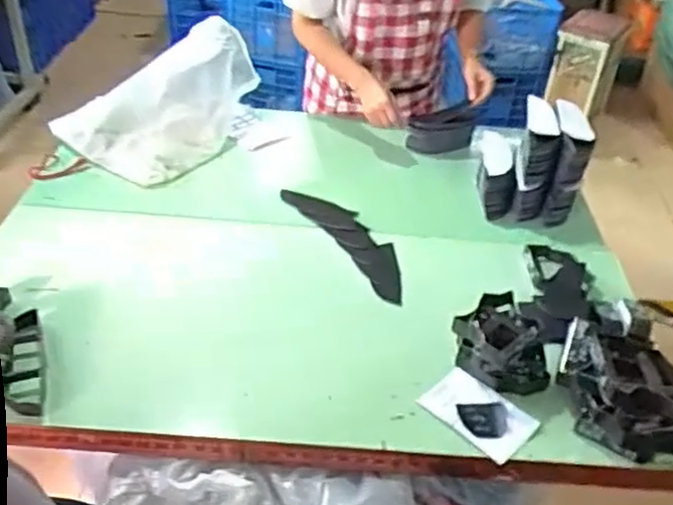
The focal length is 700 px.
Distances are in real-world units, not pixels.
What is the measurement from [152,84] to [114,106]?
90mm

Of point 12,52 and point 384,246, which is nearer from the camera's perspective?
point 384,246

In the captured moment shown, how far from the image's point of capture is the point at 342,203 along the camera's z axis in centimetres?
144.1

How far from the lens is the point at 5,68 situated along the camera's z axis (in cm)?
255.0

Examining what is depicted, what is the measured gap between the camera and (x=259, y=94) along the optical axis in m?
2.859

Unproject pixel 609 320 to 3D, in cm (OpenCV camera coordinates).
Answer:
(42.6, 10.6, 107.9)

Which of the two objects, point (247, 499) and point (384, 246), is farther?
point (384, 246)

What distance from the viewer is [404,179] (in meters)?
1.544

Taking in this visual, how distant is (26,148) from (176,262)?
1561 mm

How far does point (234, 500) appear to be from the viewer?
898mm

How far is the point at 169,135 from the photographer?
1.489m

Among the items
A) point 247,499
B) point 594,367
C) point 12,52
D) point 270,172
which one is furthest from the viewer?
point 12,52

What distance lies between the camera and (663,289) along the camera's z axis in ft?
8.159

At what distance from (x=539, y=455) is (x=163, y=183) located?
868mm

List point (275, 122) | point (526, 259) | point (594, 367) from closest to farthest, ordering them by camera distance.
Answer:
1. point (594, 367)
2. point (526, 259)
3. point (275, 122)

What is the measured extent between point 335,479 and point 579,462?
346mm

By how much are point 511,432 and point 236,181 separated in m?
0.776

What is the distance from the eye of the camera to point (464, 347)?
1106 millimetres

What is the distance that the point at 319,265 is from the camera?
1.266 meters

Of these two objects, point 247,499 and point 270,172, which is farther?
point 270,172

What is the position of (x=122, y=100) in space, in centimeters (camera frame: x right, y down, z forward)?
(-44.7, -31.7, 146.9)

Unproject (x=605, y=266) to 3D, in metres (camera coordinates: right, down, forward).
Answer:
(0.566, 0.030, 1.455)

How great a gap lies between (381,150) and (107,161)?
63.0 cm
